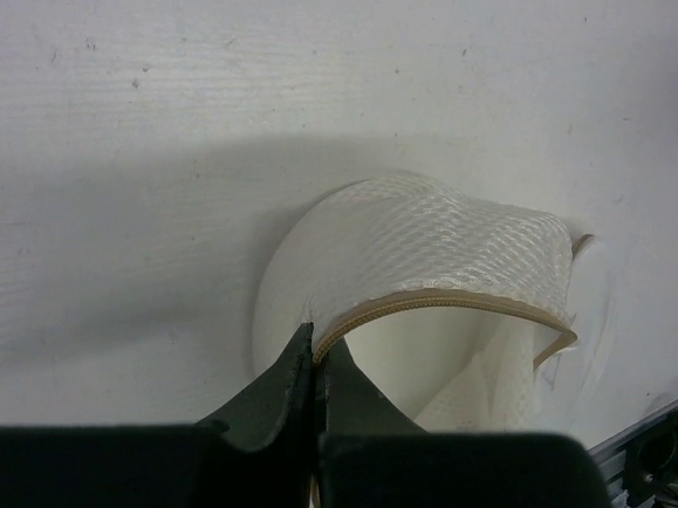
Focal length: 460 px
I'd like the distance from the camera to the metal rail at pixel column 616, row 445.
40.3 cm
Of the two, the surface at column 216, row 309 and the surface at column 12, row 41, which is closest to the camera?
The surface at column 12, row 41
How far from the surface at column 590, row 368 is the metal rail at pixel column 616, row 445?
11.1 cm
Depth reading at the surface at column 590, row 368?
35.2 cm
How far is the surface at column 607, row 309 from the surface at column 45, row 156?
37.1 cm
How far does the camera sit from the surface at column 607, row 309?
34.7 cm
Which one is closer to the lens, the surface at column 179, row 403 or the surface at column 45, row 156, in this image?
The surface at column 45, row 156
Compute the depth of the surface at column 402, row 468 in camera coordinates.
3.2 cm
